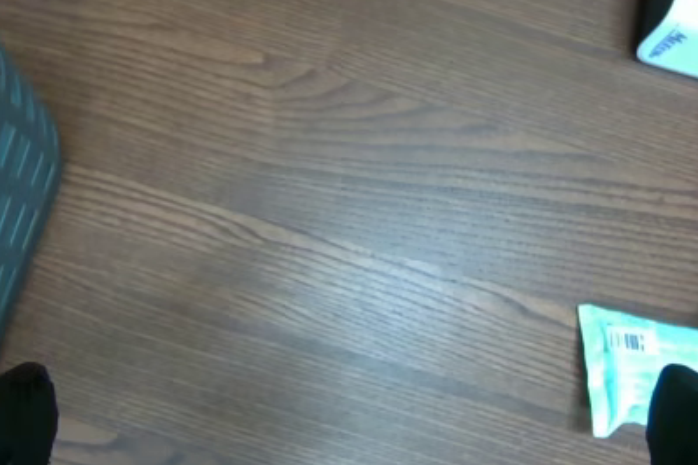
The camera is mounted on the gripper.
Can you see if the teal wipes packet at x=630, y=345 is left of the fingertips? No
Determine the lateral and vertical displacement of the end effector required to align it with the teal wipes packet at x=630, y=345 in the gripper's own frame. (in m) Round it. 0.20m right, then 0.20m down
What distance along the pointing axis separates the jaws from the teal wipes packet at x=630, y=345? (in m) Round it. 0.24m
